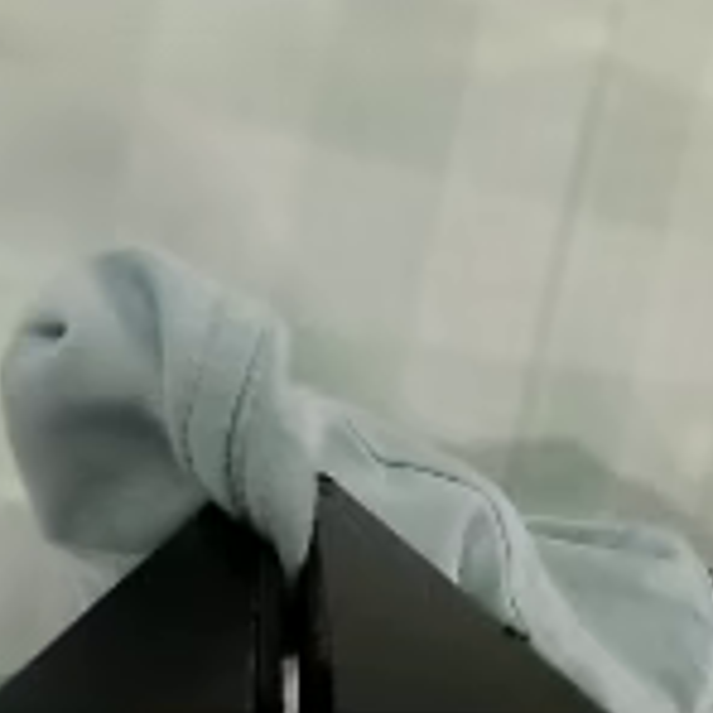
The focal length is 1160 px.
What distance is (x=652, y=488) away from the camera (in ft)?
1.075

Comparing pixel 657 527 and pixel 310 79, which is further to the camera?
pixel 657 527

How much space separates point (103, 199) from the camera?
0.723 ft

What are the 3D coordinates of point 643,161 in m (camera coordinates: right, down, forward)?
(0.074, -0.050, 0.300)

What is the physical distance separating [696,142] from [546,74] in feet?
0.185

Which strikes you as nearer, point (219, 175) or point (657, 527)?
point (219, 175)

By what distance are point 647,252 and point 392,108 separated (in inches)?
3.60

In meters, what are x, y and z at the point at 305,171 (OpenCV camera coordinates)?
(-0.011, -0.039, 0.244)

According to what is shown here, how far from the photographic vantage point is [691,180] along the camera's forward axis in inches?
12.28

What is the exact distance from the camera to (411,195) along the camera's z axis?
26.1 centimetres

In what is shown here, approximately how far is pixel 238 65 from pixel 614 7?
10.5 centimetres

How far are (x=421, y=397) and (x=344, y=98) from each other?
0.239 ft

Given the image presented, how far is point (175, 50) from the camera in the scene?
22.3 centimetres

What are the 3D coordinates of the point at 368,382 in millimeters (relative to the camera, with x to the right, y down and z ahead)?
(3, 6, 265)

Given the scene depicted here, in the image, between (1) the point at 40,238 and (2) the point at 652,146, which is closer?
(1) the point at 40,238

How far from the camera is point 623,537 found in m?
0.320

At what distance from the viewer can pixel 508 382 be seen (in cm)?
28.9

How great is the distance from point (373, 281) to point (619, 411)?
91mm

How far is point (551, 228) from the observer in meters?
0.287

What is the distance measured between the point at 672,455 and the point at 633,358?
3.5 cm

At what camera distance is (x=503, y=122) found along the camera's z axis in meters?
0.272
